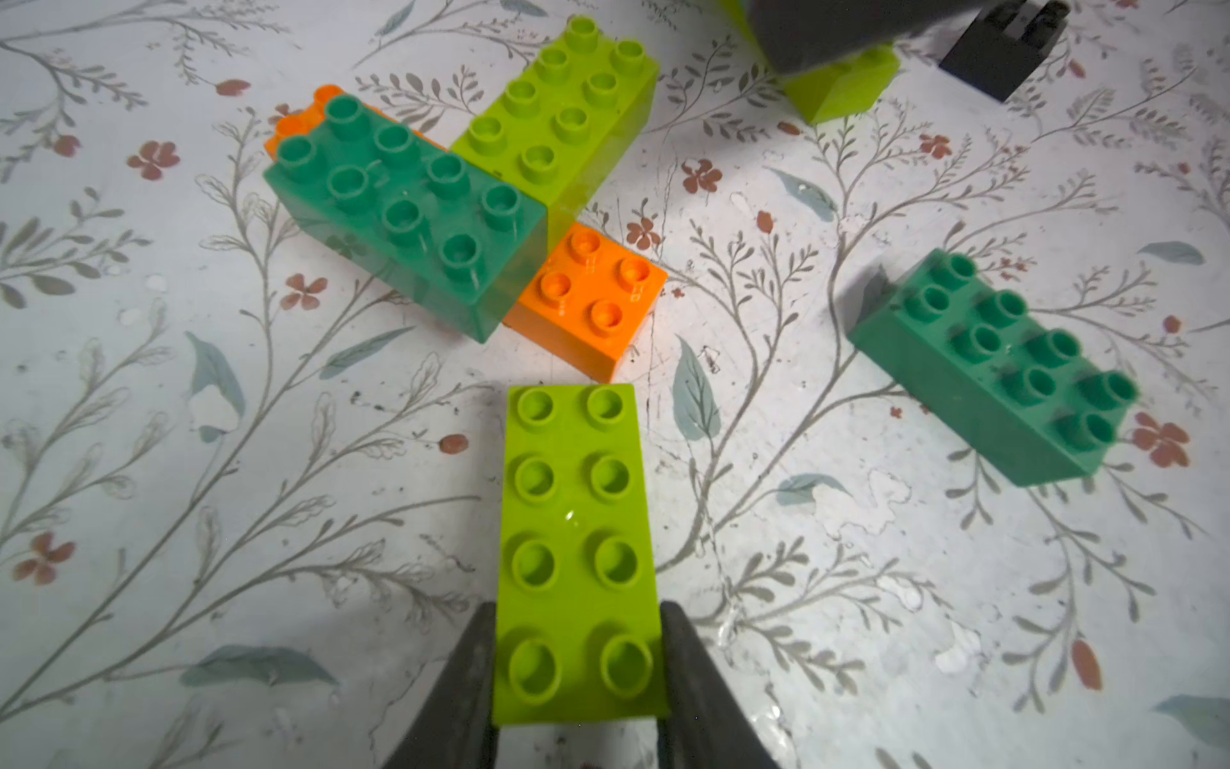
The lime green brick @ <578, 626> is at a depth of 7.8 cm.
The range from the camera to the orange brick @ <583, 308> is 11.4 cm.
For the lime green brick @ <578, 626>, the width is 3.0 cm.
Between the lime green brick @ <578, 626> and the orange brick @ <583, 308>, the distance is 7.0 cm.
